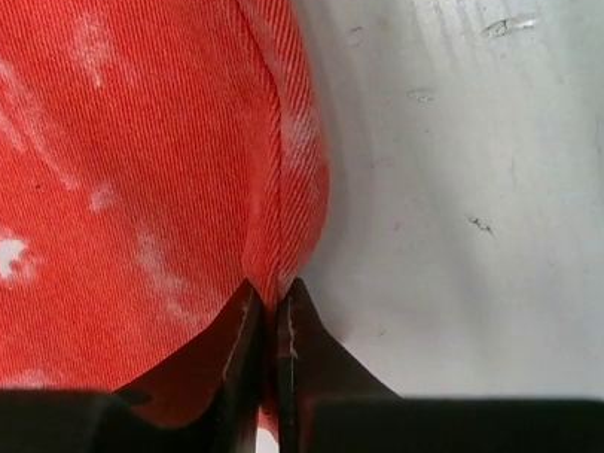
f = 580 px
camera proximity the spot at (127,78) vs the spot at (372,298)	The spot at (127,78)
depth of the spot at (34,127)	13 centimeters
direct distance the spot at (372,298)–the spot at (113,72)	8 centimeters
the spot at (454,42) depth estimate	12 centimeters
